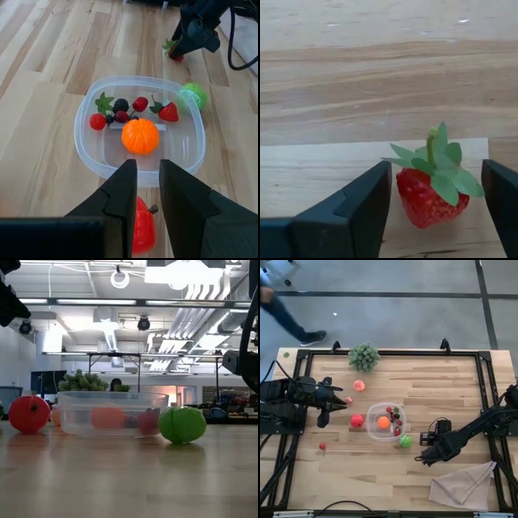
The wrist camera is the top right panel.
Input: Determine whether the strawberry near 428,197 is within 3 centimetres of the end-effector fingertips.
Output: Yes.
